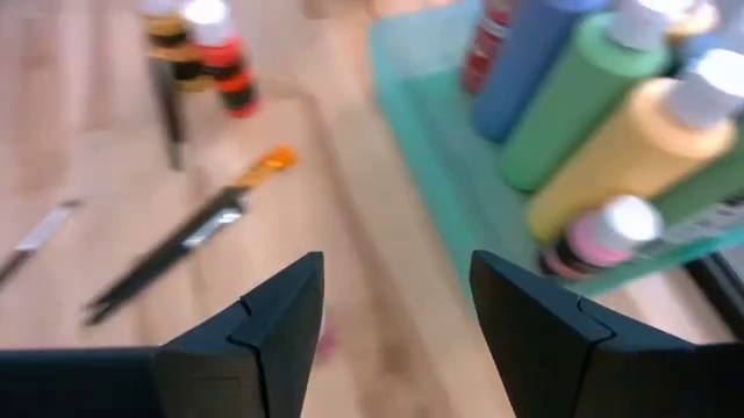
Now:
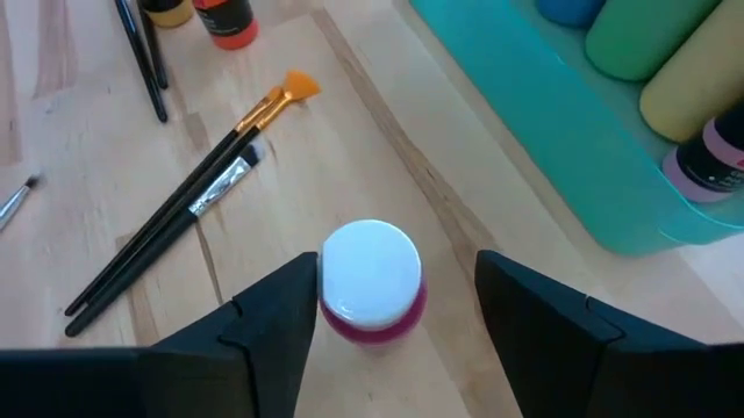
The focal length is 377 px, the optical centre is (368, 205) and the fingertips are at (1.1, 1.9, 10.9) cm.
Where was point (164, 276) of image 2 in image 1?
[161, 290]
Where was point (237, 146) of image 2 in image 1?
[229, 199]
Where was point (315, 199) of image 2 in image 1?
[280, 248]
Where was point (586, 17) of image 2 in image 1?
[501, 134]
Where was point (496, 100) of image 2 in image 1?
[424, 191]
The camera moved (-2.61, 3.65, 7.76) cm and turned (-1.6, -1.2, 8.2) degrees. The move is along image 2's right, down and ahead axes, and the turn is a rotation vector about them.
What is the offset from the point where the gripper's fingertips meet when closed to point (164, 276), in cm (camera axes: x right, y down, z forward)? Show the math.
Same point in image 1: (161, 290)
Lens distortion: small
Without the rotation = (161, 290) rotated by (1.6, 1.2, -8.2) degrees = (186, 306)
Parallax in y = 306 - 276 = 30 px
Pixels from centre = 306 - 205 = 101 px
Depth = (focal length * move down - pixels from centre * move ahead) / parallax = (377 * 3.65 - 101 * 7.76) / 30 = (1376.05 - 783.76) / 30 = 592.29 / 30 = 19.7 cm
Right of the camera = (x - centre x) * depth / focal length = (164 - 368) * 19.7 / 377 = -10.7 cm
Down from the camera = (y - centre y) * depth / focal length = (276 - 205) * 19.7 / 377 = 3.7 cm
From the fingertips = (right, down, depth) - fingertips = (-10.7, 3.7, 19.7) - (1.1, 1.9, 10.9) = (-11.8, 1.8, 8.8) cm
Is that point where the fingertips would close? no
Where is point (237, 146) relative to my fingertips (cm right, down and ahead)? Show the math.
Same point in image 1: (229, 199)
Lens distortion: small
Without the rotation = (229, 199) rotated by (1.6, 1.2, -8.2) degrees = (238, 208)
Parallax in y = 208 - 146 = 62 px
Pixels from centre = 208 - 205 = 3 px
Depth = (focal length * move down - pixels from centre * move ahead) / parallax = (377 * 3.65 - 3 * 7.76) / 62 = (1376.05 - 23.28) / 62 = 1352.77 / 62 = 21.8 cm
Right of the camera = (x - centre x) * depth / focal length = (237 - 368) * 21.8 / 377 = -7.6 cm
Down from the camera = (y - centre y) * depth / focal length = (146 - 205) * 21.8 / 377 = -3.4 cm
From the fingertips = (right, down, depth) - fingertips = (-7.6, -3.4, 21.8) - (1.1, 1.9, 10.9) = (-8.7, -5.3, 10.9) cm
Is that point where the fingertips would close? no
